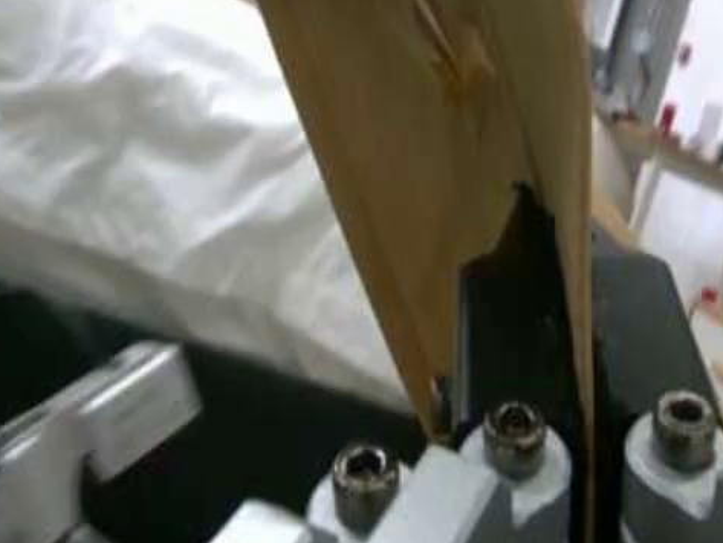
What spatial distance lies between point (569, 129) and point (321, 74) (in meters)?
0.056

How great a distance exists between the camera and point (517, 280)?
0.118m

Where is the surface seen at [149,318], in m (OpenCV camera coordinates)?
(-0.191, 0.032, 0.725)

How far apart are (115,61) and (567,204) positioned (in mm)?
631

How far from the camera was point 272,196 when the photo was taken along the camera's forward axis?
0.707 m

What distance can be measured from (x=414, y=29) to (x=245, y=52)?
621 mm

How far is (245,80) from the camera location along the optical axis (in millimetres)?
722

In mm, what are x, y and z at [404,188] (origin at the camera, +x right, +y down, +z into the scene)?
(9, -13, 150)

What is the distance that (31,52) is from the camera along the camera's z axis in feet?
2.188

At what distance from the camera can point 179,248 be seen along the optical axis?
2.240 ft

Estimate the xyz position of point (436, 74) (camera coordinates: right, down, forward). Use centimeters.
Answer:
(1.4, -2.8, 13.9)

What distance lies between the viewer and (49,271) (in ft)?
2.282

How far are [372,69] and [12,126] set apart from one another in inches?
23.53

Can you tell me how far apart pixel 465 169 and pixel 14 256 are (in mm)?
627

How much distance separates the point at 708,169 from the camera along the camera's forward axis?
2751mm

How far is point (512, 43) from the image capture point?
0.113m

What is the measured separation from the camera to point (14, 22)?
0.664m
